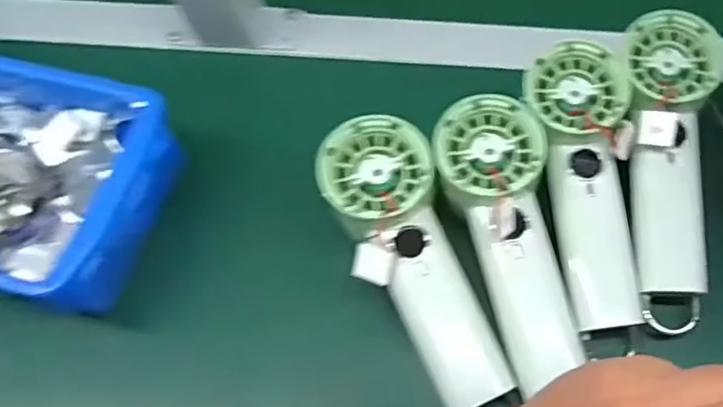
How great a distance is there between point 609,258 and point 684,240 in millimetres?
46

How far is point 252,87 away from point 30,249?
23.8 cm

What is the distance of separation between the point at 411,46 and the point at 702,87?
0.223 metres

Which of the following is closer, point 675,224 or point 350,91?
point 675,224

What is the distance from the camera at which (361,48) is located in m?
0.507

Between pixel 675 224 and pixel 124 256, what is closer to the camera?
pixel 675 224

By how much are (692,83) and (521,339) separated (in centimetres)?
19.2

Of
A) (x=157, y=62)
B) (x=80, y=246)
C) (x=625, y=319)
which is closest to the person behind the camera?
(x=625, y=319)

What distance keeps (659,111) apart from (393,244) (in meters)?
0.177

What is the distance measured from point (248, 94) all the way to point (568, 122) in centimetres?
31.3

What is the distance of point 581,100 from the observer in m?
0.375

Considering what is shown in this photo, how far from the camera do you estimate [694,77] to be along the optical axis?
1.206ft

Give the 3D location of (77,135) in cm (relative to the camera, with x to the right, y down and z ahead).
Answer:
(-17.4, -4.0, 45.1)

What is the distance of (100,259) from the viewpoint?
0.396m

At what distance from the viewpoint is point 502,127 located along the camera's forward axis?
37.2 centimetres

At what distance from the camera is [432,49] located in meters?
0.498

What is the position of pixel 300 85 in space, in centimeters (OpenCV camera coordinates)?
(-4.9, -10.2, 59.2)

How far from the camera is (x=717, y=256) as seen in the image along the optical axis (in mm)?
376

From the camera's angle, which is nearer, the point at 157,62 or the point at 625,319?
the point at 625,319

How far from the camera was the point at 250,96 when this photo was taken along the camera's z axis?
0.592 metres

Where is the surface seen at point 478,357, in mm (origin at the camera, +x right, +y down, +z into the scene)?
(65, 85, 336)

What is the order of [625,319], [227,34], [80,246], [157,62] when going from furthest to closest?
[157,62], [227,34], [80,246], [625,319]

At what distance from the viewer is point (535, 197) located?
370 millimetres
